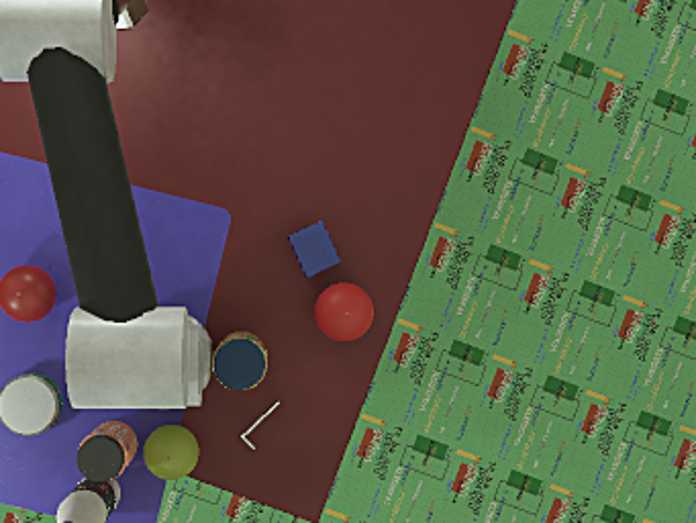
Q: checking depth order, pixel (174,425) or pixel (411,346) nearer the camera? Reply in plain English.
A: Looking at pixel (174,425) and pixel (411,346), what sits nearer the lens is pixel (174,425).
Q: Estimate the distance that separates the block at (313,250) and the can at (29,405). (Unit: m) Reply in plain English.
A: distance from the block at (313,250) to the can at (29,405) is roughly 0.44 metres
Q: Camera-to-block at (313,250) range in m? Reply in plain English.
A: From where the picture was taken, the block at (313,250) is about 1.31 metres away.
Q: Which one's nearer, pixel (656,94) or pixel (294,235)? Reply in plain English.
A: Of pixel (656,94) and pixel (294,235), the lower depth value goes to pixel (294,235).
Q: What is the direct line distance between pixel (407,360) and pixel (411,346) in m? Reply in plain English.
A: The real-world distance between pixel (407,360) and pixel (411,346) is approximately 0.03 metres.
